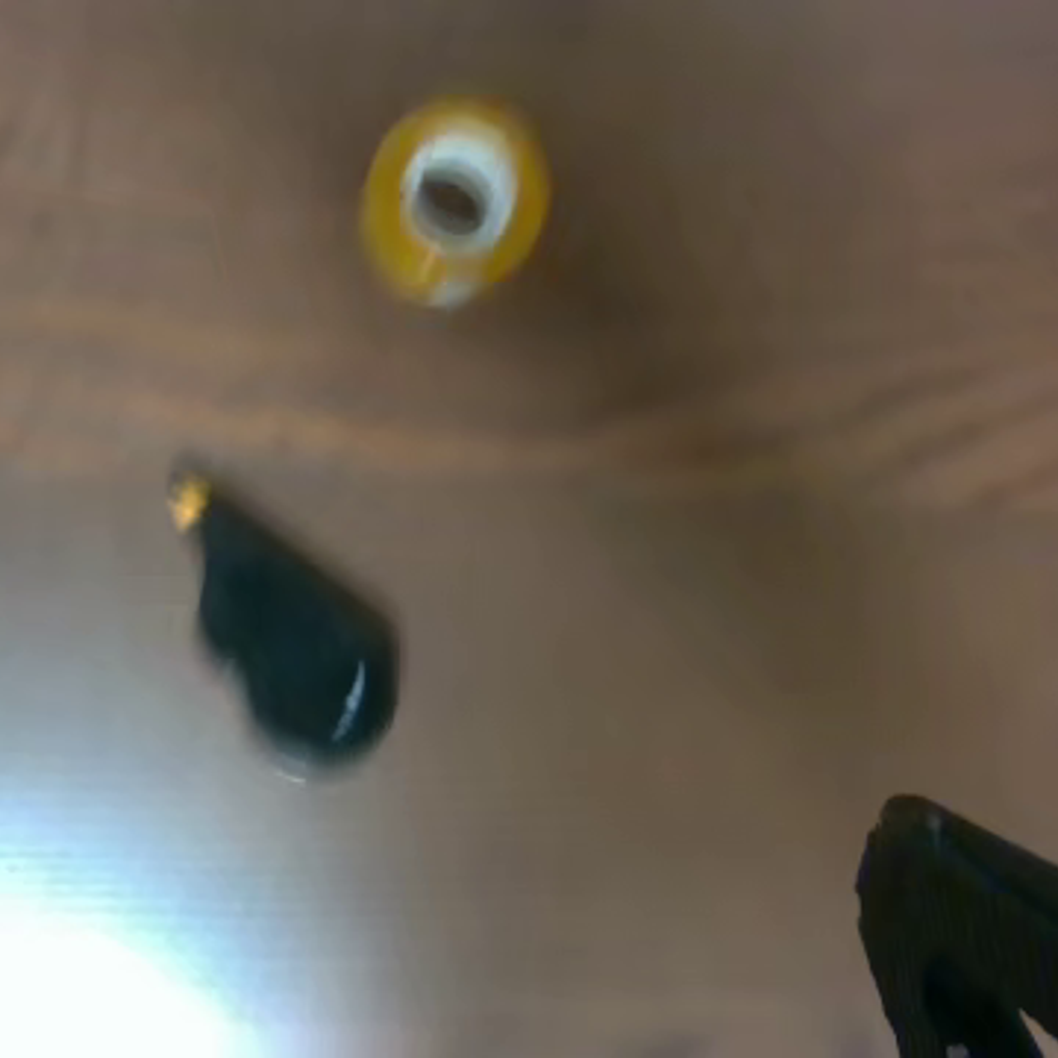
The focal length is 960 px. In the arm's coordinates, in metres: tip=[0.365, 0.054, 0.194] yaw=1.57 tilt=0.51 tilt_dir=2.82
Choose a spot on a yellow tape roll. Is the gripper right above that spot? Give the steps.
Yellow tape roll: at (454, 201)
Spot straight below the gripper: (281, 677)
Offset right in the picture ~ 0.053 m
Offset up in the picture ~ 0.150 m
Picture right, in the arm's axes = (cos(yaw), sin(yaw)) = (cos(1.57), sin(1.57)) = (0.001, 1.000)
Picture up, in the arm's axes = (-sin(yaw), cos(yaw)) = (-1.000, 0.001)
Move = offset right * picture right + offset up * picture up = 0.053 * (0.001, 1.000) + 0.150 * (-1.000, 0.001) = (-0.150, 0.053) m
Target = tip + move = (0.365, 0.054) + (-0.150, 0.053) = (0.215, 0.107) m
Length of the move = sqrt((-0.150)**2 + 0.053**2) = 0.159 m
Lined up (within 0.02 m)? 0.159 >= 0.02, so no
